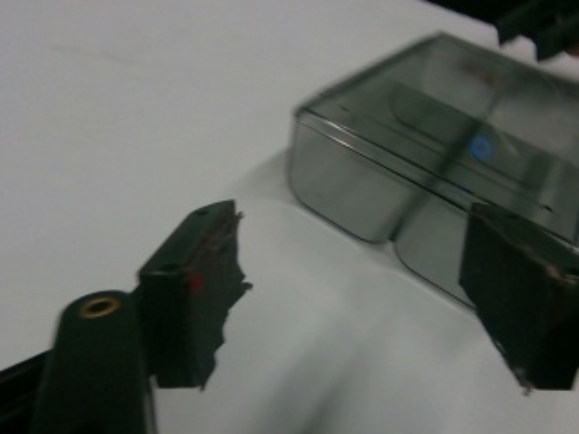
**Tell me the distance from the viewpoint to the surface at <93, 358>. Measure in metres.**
0.058 metres

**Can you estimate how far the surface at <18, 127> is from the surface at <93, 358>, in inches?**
8.0 inches

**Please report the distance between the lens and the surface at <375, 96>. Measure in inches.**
9.9 inches

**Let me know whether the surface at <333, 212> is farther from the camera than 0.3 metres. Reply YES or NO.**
NO

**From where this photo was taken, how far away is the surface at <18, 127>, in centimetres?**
21.3 centimetres

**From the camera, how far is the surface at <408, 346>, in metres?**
0.151 metres

